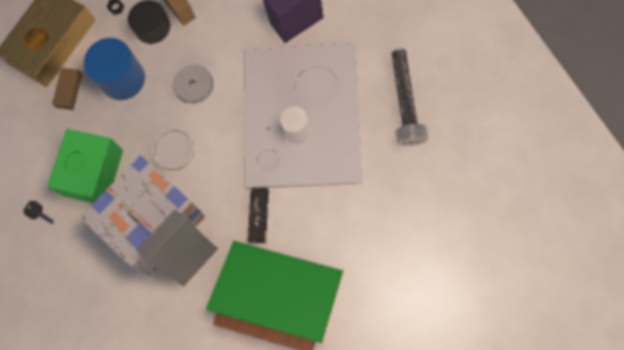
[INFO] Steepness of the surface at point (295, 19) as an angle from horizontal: 90 degrees
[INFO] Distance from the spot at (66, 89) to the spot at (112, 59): 8.7 cm
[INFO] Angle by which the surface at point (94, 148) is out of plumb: 89 degrees
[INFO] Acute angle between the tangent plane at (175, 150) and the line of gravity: 90 degrees
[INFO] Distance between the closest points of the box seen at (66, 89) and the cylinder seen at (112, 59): 2.4 cm
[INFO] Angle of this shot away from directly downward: 15 degrees
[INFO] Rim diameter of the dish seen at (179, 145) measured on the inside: 4.8 cm
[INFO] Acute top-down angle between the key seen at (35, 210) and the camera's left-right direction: 33 degrees
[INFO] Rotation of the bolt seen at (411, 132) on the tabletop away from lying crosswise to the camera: 84 degrees
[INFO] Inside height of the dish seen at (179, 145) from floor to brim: 0.8 cm
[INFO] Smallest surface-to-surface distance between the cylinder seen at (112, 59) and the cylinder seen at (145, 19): 2.5 cm
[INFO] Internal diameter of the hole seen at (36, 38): 3.2 cm
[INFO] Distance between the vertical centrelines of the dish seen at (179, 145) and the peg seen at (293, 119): 15.4 cm
